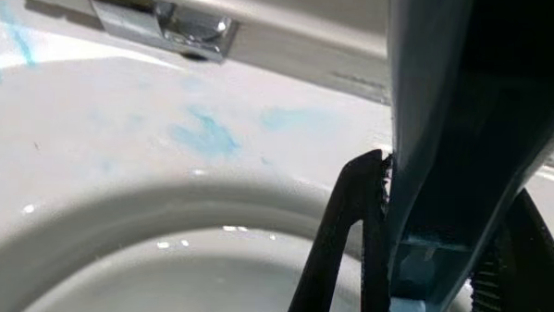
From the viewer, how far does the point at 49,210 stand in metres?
0.260

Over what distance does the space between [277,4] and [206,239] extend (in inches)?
4.69

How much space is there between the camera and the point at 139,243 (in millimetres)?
291

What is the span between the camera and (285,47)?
0.778 ft

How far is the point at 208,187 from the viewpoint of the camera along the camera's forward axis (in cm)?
25.3

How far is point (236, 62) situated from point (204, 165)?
0.155ft

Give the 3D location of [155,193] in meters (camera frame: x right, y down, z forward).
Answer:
(-0.050, 0.017, 0.260)

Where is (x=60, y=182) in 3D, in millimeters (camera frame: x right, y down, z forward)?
(-88, 12, 259)

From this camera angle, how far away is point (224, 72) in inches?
10.40

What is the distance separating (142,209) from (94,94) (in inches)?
2.09

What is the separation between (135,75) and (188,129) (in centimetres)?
3.6

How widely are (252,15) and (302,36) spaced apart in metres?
0.020

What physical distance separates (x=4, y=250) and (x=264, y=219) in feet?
0.351

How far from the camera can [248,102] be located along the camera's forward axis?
0.847ft

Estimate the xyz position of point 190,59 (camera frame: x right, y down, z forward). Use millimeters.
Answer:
(-36, -41, 269)

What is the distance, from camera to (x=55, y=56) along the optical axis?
11.08 inches

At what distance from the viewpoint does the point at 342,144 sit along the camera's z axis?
9.66 inches

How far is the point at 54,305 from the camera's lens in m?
0.296
